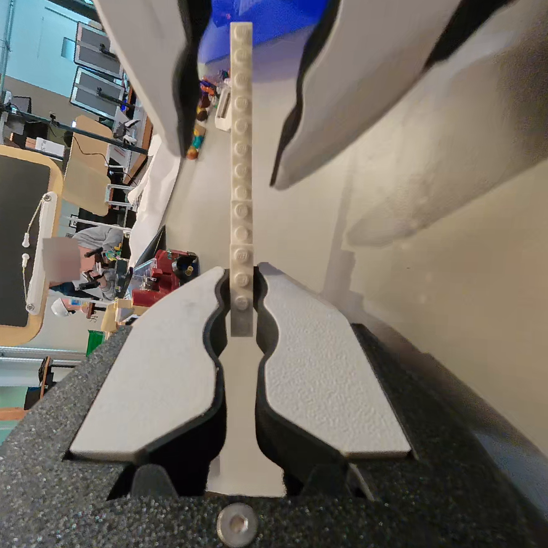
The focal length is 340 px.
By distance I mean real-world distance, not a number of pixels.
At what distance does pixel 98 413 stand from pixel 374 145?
5.35 inches

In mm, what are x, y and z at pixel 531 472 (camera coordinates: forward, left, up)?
(81, -58, -46)

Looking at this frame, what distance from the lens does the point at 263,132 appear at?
0.780 feet

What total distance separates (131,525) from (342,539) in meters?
0.031

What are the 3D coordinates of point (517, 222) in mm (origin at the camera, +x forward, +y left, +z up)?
(95, -62, 13)

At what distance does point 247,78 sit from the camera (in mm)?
130

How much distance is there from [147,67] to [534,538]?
142 millimetres

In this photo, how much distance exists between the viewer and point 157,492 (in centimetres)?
5.3

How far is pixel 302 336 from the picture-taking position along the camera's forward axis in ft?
0.299

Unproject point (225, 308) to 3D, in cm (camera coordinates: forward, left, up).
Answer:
(11.9, 1.8, -1.3)

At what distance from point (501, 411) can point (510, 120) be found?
0.255 feet

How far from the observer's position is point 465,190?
10.9cm

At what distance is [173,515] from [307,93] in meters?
0.089

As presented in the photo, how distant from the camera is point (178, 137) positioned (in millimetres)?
101

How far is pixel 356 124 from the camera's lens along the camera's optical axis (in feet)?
0.294

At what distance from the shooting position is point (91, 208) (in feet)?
5.617

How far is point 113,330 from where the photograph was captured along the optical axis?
0.261 m
